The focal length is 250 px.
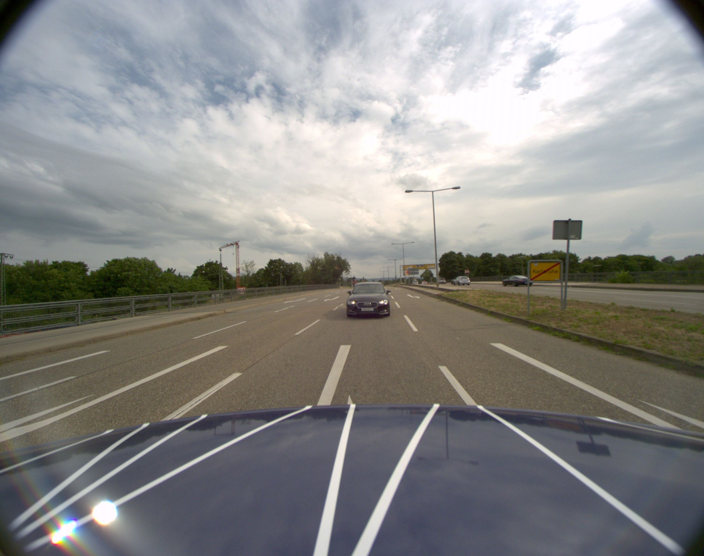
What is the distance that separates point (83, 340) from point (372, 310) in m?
9.53

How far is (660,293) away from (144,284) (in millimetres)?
95077

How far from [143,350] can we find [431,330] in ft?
27.2

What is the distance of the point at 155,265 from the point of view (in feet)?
222

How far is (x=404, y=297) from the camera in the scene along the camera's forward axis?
20.3 metres

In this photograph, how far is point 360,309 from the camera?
9.45 m

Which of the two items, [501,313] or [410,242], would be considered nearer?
[501,313]

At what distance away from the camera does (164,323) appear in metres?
11.1

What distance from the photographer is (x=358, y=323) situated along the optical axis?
9345 mm

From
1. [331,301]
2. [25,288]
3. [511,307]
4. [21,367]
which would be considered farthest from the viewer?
[25,288]

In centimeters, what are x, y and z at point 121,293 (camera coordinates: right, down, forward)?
(-5642, 305, 6026)

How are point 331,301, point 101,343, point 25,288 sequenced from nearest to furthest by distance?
point 101,343, point 331,301, point 25,288

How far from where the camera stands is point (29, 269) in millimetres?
56225

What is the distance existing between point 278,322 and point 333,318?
7.56 feet

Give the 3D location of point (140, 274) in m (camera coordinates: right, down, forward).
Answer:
(-54.30, -1.61, 63.02)

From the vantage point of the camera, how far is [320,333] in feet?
25.7

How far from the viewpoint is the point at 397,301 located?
16880 millimetres

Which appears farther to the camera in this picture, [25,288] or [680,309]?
[25,288]

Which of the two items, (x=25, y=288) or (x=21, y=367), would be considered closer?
(x=21, y=367)

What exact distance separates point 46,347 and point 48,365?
81.7 inches

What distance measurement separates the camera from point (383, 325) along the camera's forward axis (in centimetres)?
872

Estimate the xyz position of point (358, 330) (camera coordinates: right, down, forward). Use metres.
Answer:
(0.15, 1.60, 7.97)

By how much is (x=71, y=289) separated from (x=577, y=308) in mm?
92959
